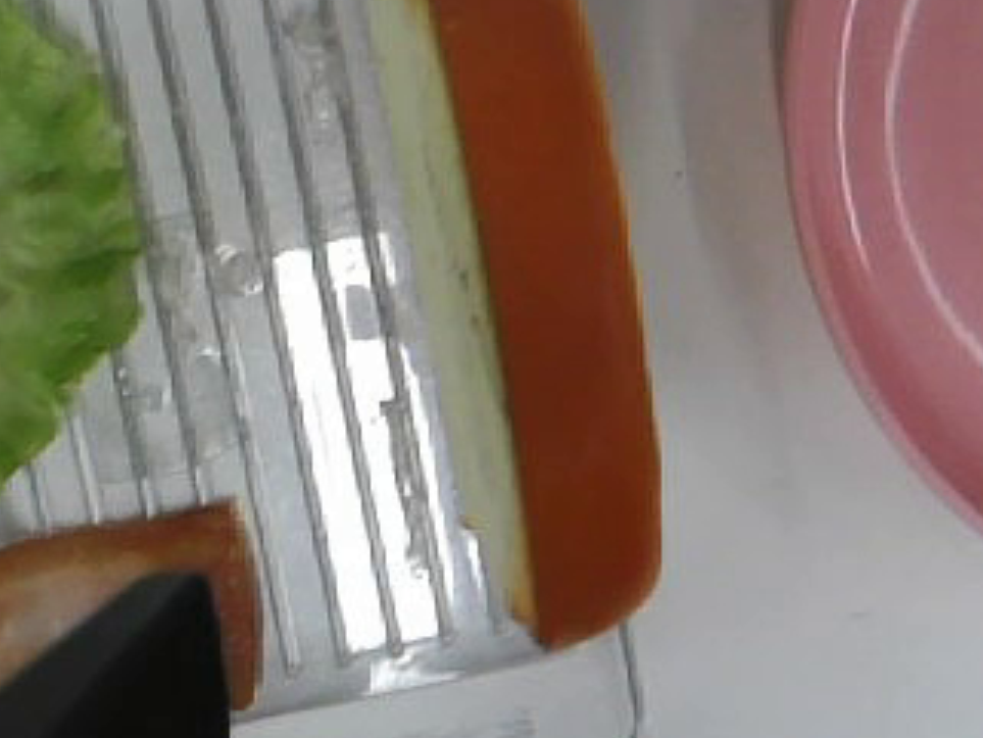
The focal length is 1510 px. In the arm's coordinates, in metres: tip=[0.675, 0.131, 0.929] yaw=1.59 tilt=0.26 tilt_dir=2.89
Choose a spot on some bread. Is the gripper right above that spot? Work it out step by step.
Bread: at (531, 280)
Spot straight below the gripper: (582, 474)
Error right in the image ~ -0.007 m
Error up in the image ~ 0.024 m
Image right, in the arm's axes = (cos(yaw), sin(yaw)) = (cos(1.59), sin(1.59)) = (-0.019, 1.000)
Image up, in the arm's axes = (-sin(yaw), cos(yaw)) = (-1.000, -0.019)
Move = error right * image right + error up * image up = -0.007 * (-0.019, 1.000) + 0.024 * (-1.000, -0.019) = (-0.024, -0.007) m
New position = tip + move = (0.675, 0.131) + (-0.024, -0.007) = (0.651, 0.124) m
Distance to move = sqrt((-0.024)**2 + (-0.007)**2) = 0.025 m
Lined up (within 0.02 m)? 0.025 >= 0.02, so no
